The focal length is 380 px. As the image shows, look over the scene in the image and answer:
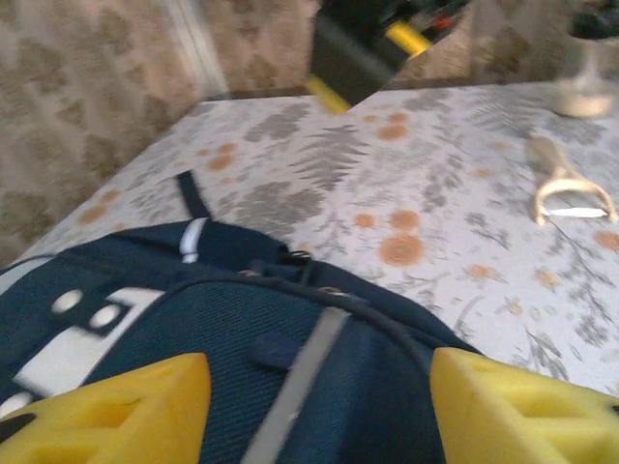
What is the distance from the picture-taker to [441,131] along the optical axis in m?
0.47

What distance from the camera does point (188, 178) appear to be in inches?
20.11

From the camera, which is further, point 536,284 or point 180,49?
point 180,49

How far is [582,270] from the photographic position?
281 millimetres

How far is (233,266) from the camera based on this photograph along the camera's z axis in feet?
0.92

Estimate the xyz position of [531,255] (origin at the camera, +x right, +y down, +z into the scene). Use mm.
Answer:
(176, 19, 301)

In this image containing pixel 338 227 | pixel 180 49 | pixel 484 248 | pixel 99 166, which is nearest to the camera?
pixel 484 248

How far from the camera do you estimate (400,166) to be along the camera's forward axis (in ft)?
1.42

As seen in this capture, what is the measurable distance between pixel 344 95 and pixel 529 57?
0.47m

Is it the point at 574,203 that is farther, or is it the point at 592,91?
the point at 592,91

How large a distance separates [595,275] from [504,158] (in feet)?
0.56

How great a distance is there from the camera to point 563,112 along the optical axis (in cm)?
44.0

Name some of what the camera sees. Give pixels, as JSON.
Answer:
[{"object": "navy fabric", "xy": [194, 330]}]

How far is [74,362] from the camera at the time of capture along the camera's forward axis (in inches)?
7.73

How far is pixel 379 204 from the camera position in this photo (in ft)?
1.27

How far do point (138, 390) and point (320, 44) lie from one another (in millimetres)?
214

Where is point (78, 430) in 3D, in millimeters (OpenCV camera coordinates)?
(-38, 32, 61)

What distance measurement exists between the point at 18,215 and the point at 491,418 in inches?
22.92
